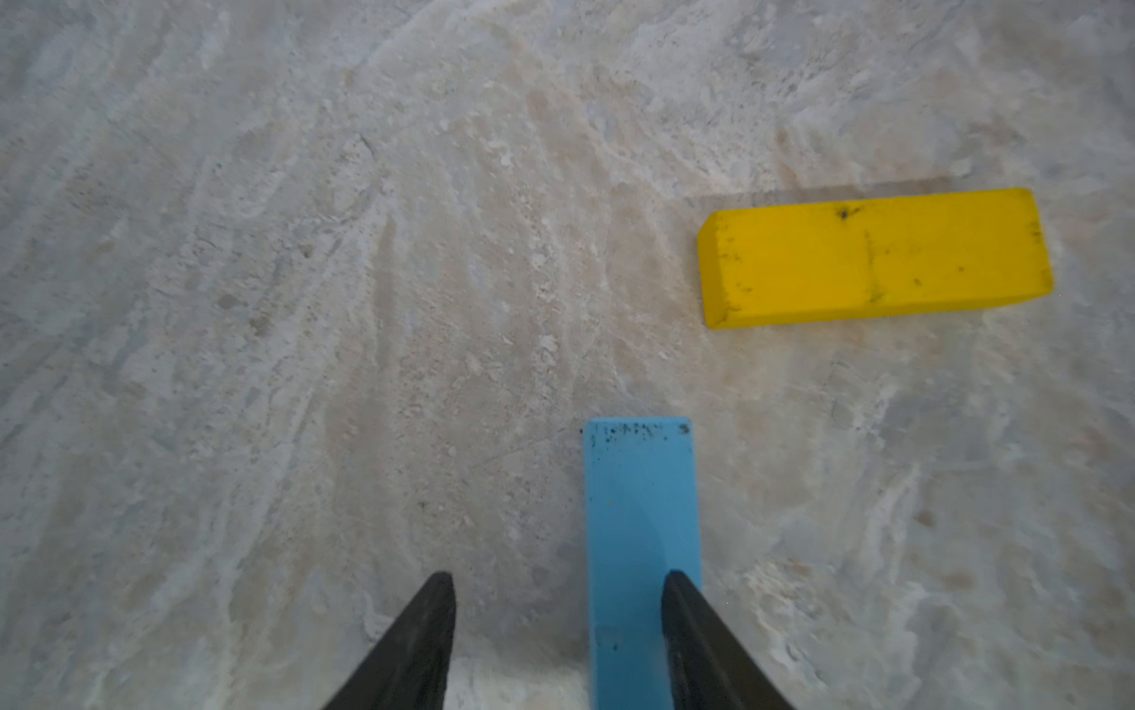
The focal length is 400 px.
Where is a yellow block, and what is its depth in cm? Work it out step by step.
Location: (936, 252)
Opposite edges: (870, 200), (879, 316)
Size in the image = √((879 − 870)² + (316 − 200)²) = 116 px
Real size ≈ 3.1 cm
Depth = focal length × real size ÷ size in the image = 400 × 3.1 ÷ 116 = 10.7 cm
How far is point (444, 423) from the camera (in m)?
0.120
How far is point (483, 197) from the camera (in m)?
0.130
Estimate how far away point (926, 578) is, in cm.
11.2
